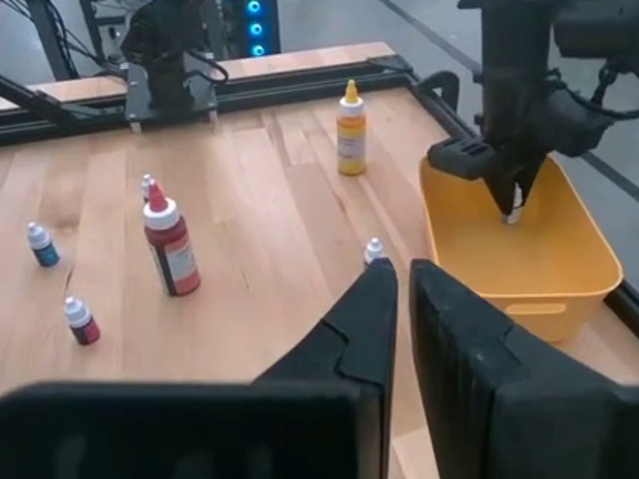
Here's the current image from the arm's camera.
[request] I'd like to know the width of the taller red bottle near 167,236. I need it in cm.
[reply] 3.3 cm
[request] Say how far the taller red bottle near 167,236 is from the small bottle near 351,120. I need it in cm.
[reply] 25.6 cm
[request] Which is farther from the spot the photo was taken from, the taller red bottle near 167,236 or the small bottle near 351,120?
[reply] The small bottle
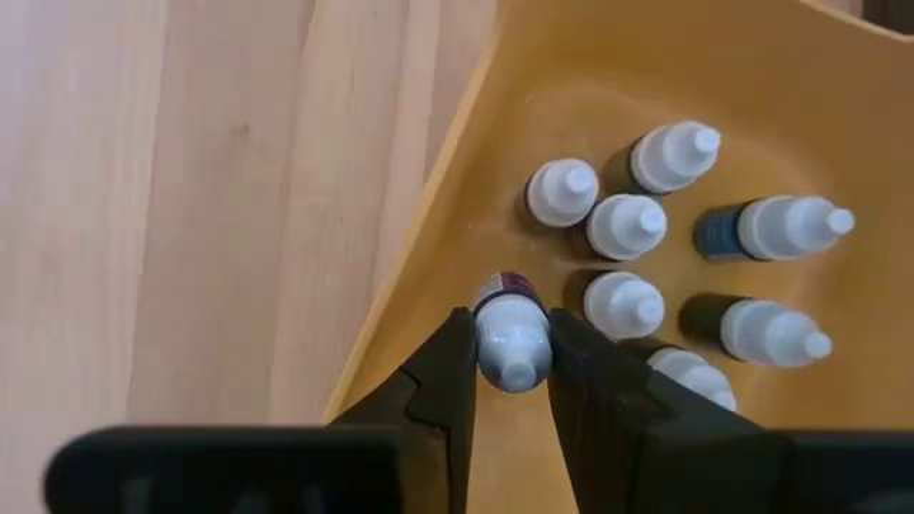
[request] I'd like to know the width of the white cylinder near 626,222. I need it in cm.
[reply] 1.9 cm
